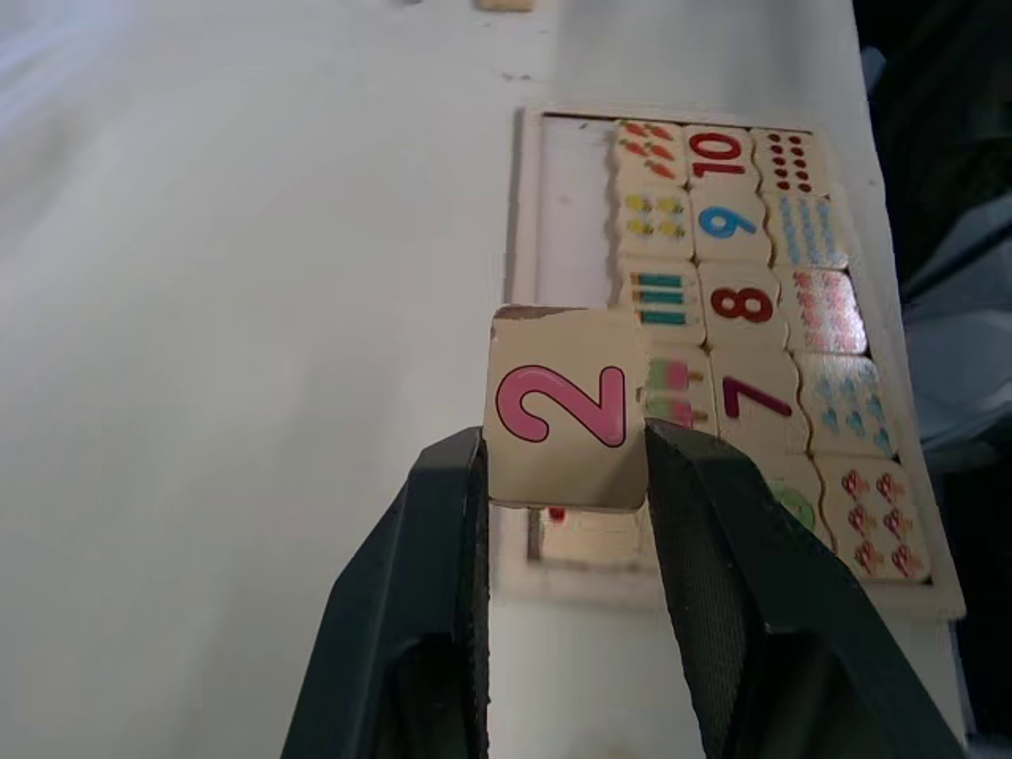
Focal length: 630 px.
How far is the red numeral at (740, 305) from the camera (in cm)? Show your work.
Physical size ≈ 2.1 cm
Edge pixels: (712, 305), (772, 305)
Size in the image = 772 − 712 = 60 px
Depth = focal length × physical size ÷ size in the image = 630 × 2.1 ÷ 60 = 22.1 cm
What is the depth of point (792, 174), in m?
0.242
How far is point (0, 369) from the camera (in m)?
0.192
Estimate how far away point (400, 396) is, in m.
0.196
